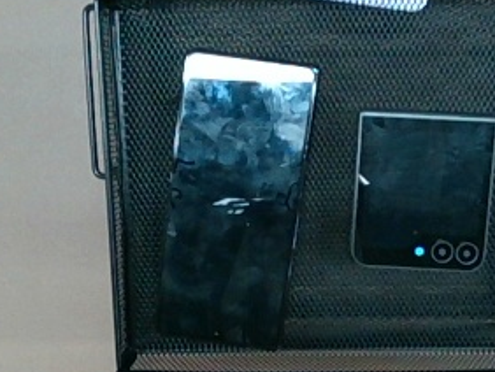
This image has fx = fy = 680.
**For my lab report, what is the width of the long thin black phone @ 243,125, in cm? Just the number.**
7.1

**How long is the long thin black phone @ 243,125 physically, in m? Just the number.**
0.159

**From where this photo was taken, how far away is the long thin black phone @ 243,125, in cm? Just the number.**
37.5

